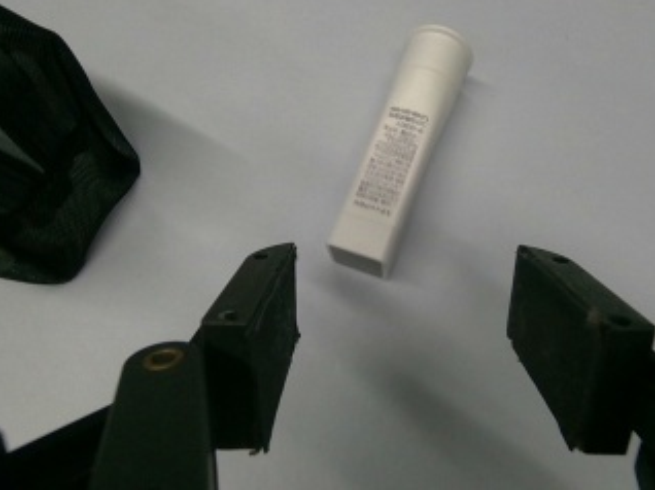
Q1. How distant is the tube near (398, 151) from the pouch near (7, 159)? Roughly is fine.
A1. 0.11 meters.

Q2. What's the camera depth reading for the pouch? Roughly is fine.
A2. 0.12 meters.

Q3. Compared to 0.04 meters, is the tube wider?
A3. No.

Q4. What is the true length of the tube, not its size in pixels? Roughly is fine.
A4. 0.09 meters.

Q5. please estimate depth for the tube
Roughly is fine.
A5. 0.14 meters.

